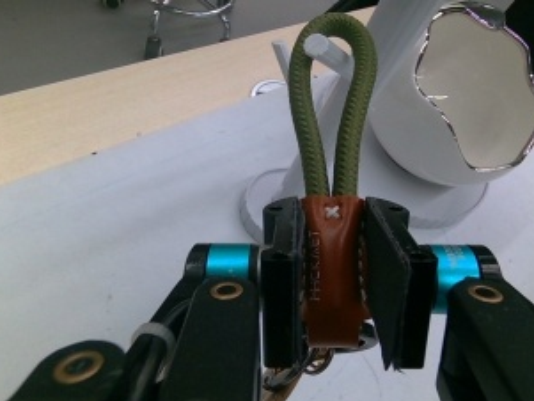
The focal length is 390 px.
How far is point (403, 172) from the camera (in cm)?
31.3
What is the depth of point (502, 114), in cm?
30.2
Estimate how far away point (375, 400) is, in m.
0.236
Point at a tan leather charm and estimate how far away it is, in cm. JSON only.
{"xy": [334, 311], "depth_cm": 9.7}
